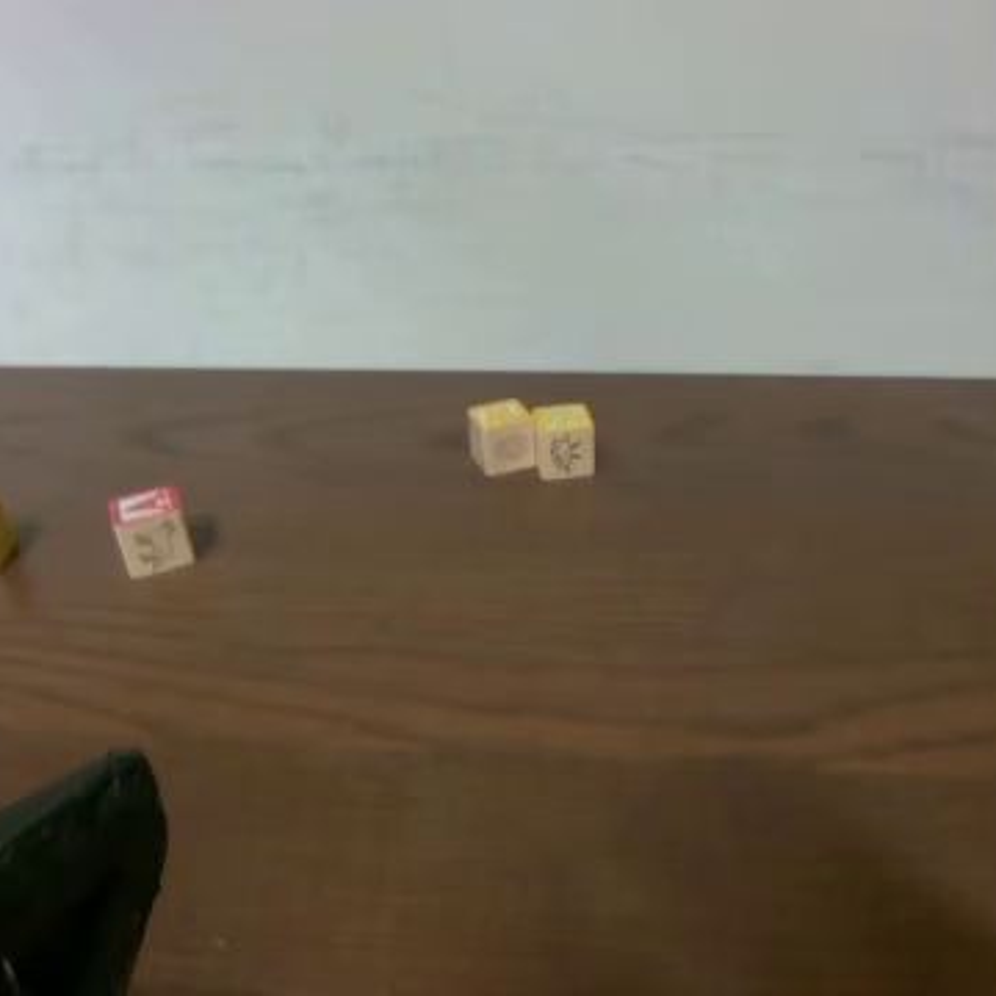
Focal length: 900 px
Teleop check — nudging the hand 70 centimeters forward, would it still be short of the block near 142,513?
No

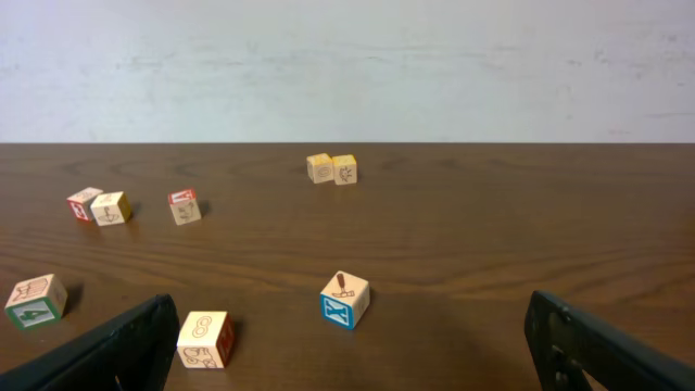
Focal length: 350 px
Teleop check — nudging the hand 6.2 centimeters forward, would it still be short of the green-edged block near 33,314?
Yes

